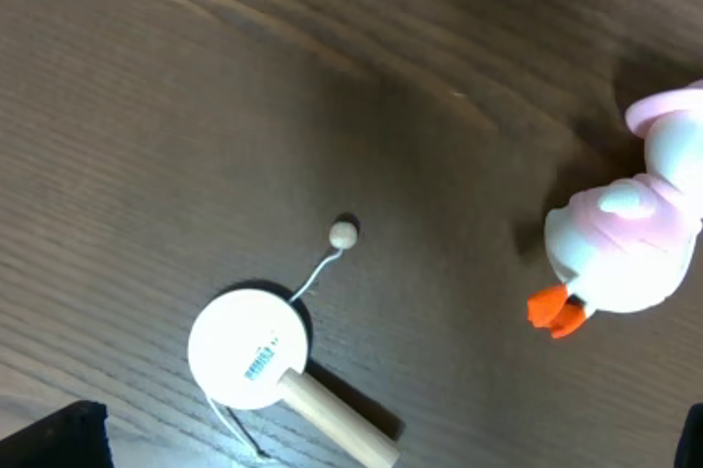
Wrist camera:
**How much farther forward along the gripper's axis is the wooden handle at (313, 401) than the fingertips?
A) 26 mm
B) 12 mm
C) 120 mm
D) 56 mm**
C) 120 mm

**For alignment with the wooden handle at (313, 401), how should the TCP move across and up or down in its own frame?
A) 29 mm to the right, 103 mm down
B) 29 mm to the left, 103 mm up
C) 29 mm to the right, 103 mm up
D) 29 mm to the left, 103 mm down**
D) 29 mm to the left, 103 mm down

